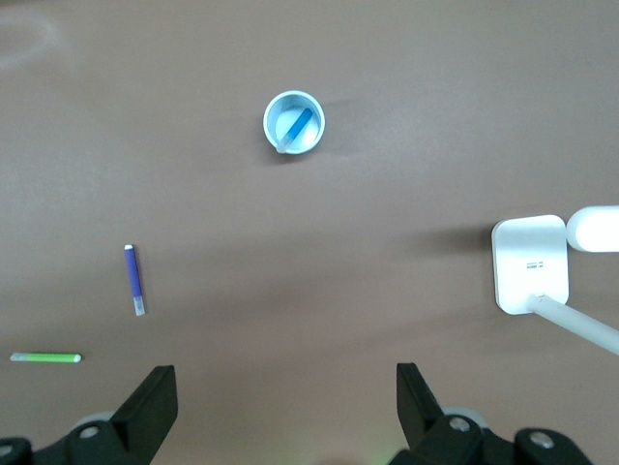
**Question:** What's the distance to the surface at [577, 170] from the camera position? Report lengths in inches.
**Answer:** That's 24.8in.

**Question:** In this picture, how far from the camera is the surface at [399, 349]? Report lengths in inches.
**Answer:** I'd say 27.2in.

**Question:** depth of the surface at [261, 290]
Report lengths in inches.
**Answer:** 27.0in, roughly.

**Question:** Depth to the surface at [230, 164], please. Report lengths in inches.
**Answer:** Maybe 25.9in.

**Question:** What distance separates the surface at [55, 387] from the camera? Report lengths in inches.
**Answer:** Depth: 28.9in.

**Question:** Say the depth of the surface at [425, 182]. Report lengths in inches.
**Answer:** Roughly 25.5in from the viewpoint.

